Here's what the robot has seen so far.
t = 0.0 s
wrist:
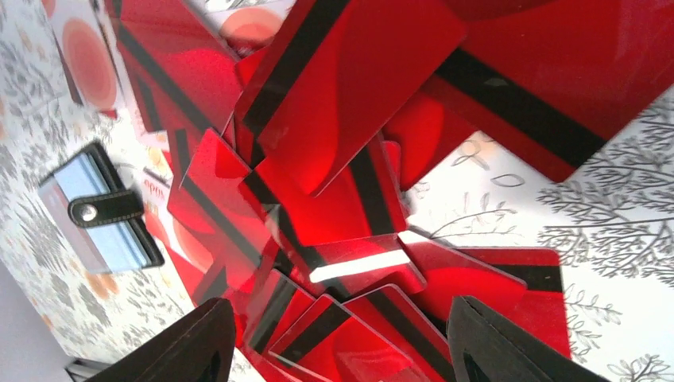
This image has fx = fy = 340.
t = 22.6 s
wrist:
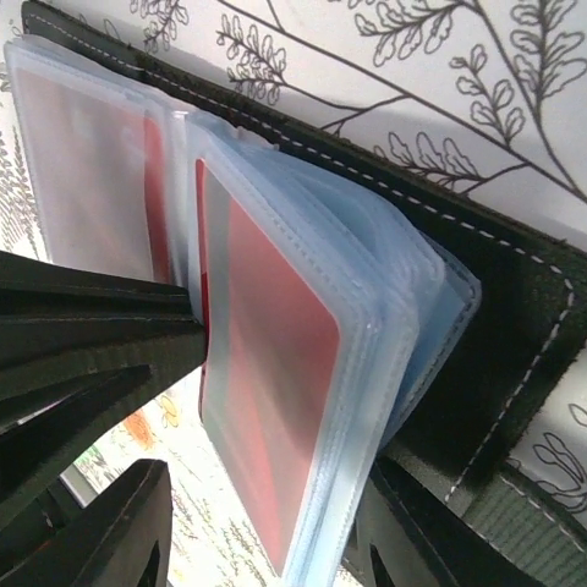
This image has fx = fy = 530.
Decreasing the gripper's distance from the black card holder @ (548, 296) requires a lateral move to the right.
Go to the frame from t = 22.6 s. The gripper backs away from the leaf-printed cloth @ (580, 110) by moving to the left.
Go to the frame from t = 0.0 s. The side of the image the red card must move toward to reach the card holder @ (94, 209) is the left.
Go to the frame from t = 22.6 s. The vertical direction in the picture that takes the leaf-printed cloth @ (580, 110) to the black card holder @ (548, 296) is down.
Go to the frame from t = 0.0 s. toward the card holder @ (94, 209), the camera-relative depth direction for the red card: farther
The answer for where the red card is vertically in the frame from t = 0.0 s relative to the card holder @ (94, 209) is up.
